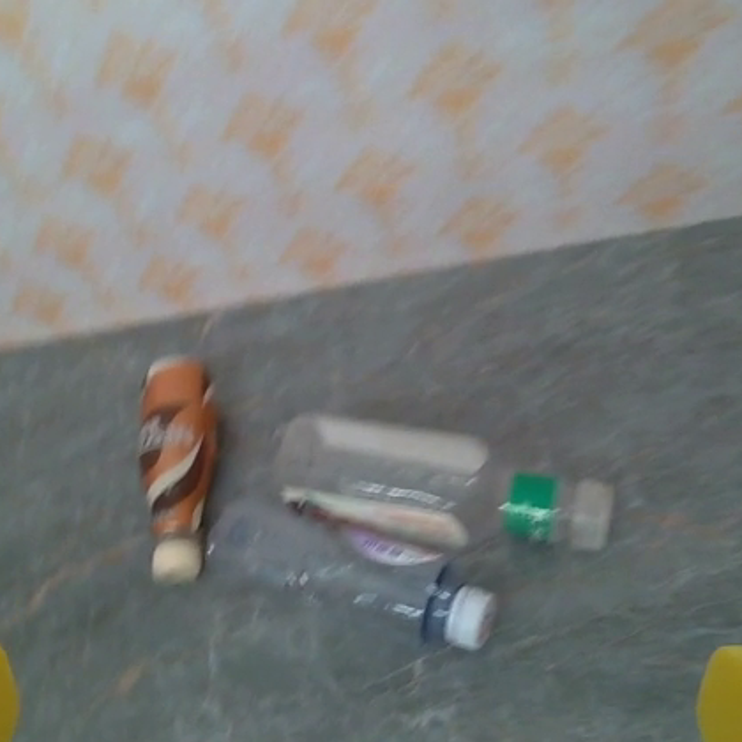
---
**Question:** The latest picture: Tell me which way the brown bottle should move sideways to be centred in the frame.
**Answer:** Right.

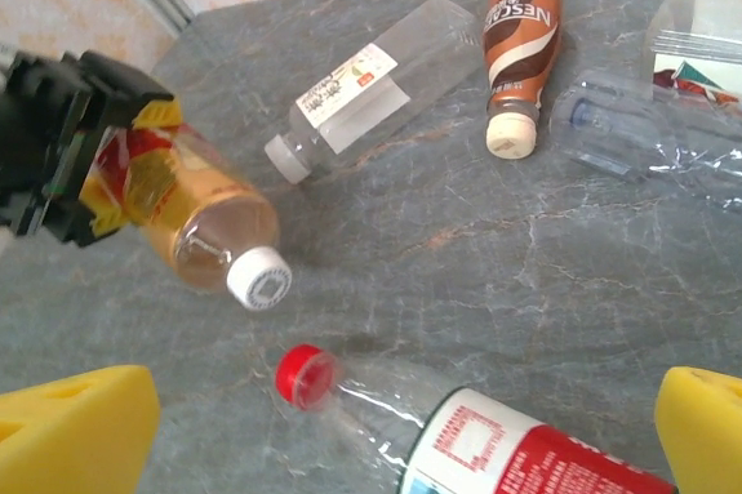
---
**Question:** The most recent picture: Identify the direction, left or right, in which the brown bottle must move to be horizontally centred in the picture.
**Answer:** Left.

